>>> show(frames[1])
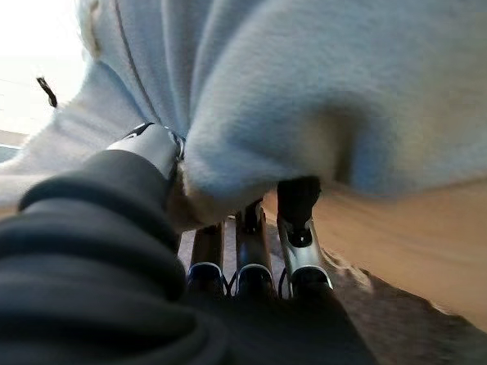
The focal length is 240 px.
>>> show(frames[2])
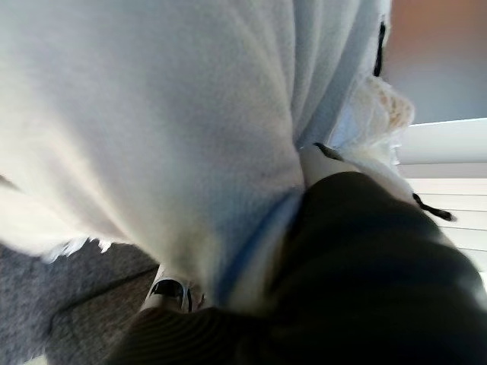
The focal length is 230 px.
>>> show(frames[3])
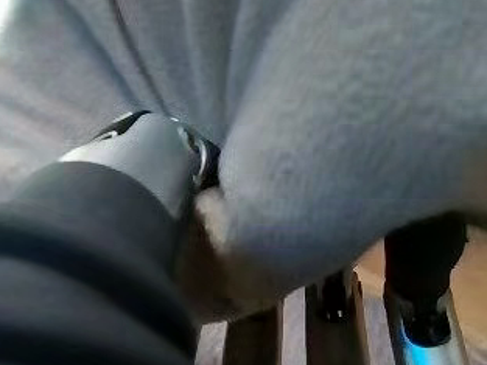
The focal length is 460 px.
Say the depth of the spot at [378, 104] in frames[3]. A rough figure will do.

around 3 inches

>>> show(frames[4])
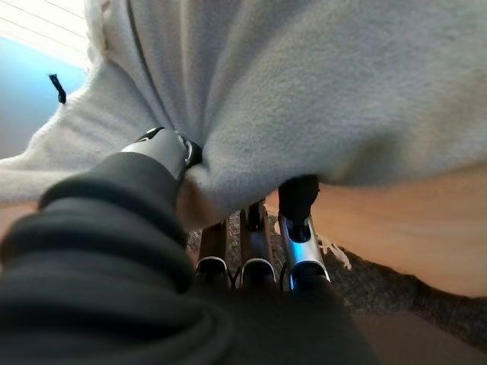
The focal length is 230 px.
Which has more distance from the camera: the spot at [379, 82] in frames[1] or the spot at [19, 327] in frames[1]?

the spot at [379, 82] in frames[1]

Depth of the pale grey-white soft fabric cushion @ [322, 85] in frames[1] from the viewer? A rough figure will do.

around 3 inches

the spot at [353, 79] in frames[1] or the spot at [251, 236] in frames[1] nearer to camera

the spot at [353, 79] in frames[1]

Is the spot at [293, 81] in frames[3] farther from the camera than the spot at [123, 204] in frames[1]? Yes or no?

yes

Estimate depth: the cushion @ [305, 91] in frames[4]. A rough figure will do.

around 3 inches

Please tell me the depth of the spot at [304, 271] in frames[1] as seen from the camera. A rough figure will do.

around 4 inches

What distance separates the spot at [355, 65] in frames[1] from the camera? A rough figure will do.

around 3 inches

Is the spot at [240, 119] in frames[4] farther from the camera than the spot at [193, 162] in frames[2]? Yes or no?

yes

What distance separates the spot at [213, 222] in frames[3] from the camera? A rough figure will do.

around 4 inches

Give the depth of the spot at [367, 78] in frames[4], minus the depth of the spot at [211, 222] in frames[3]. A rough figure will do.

-1 inch

